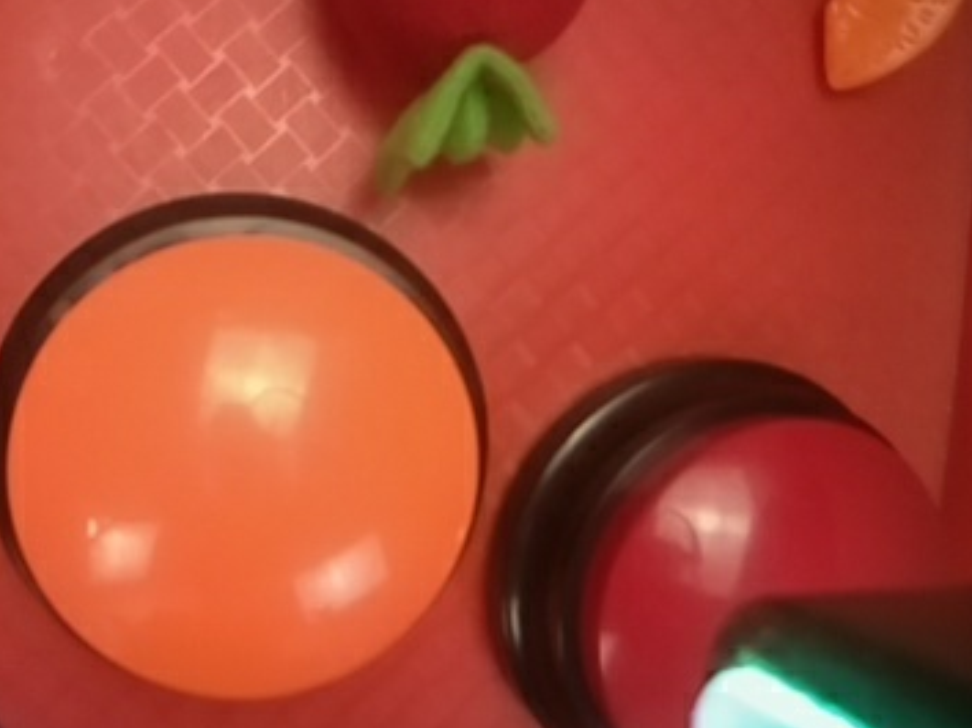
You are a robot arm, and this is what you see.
| the orange button measured width | 7.1 centimeters |
| the orange button z distance from camera | 13.4 centimeters |
